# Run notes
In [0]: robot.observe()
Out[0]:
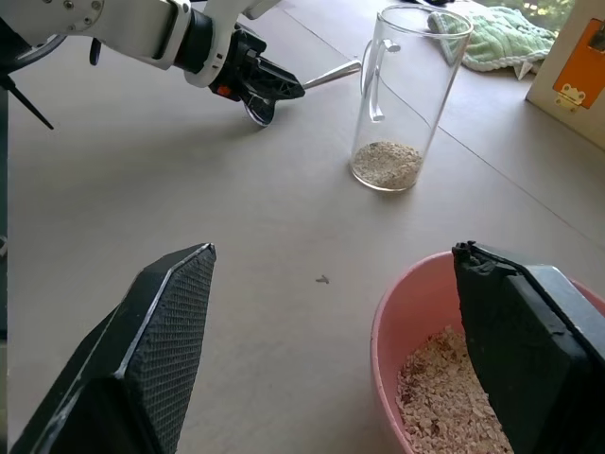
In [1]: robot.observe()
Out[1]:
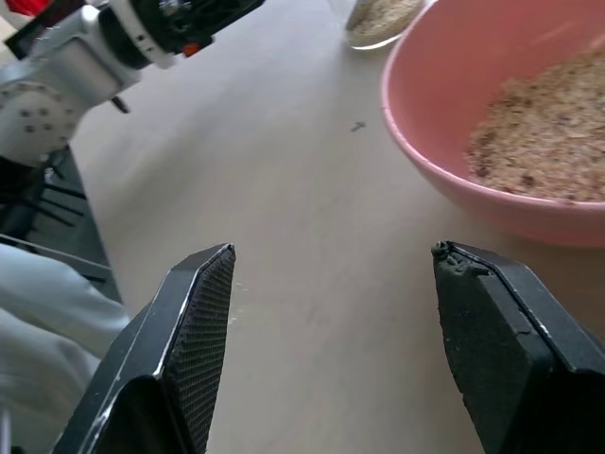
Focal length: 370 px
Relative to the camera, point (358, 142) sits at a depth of 211 millimeters.
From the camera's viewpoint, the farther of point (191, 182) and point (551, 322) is point (191, 182).
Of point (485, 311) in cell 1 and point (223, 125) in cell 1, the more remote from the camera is point (223, 125) in cell 1.
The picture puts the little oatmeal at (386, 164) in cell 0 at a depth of 291 millimeters.
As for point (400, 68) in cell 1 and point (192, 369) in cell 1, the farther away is point (400, 68) in cell 1.
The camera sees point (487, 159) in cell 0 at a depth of 351 millimeters.
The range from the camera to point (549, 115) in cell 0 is 407 millimeters.
